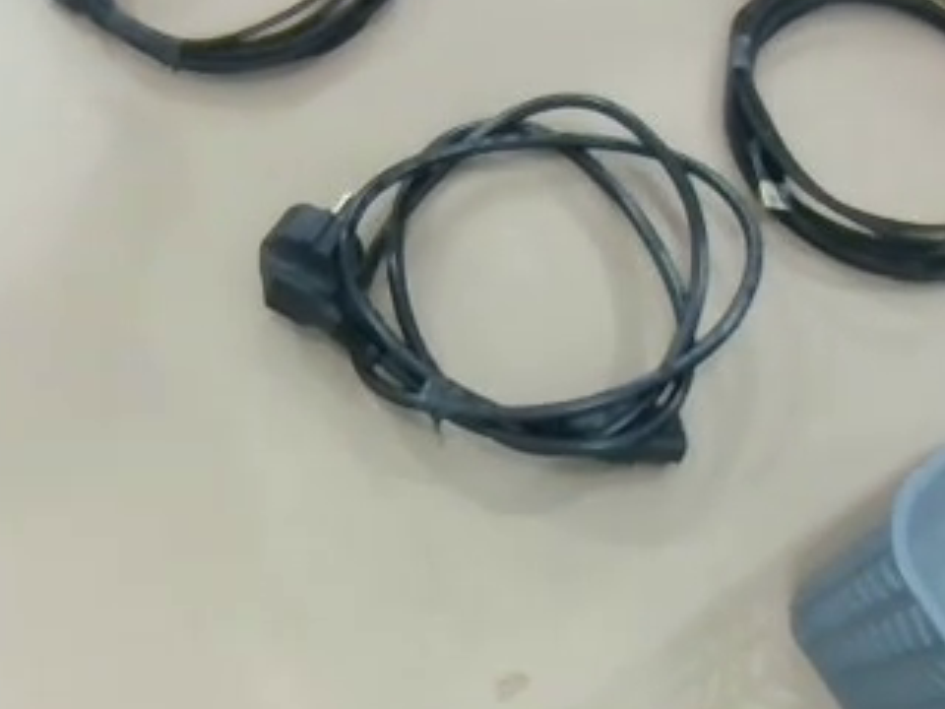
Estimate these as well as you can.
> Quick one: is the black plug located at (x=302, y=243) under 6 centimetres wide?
Yes
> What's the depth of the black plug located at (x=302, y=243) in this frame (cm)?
38.0
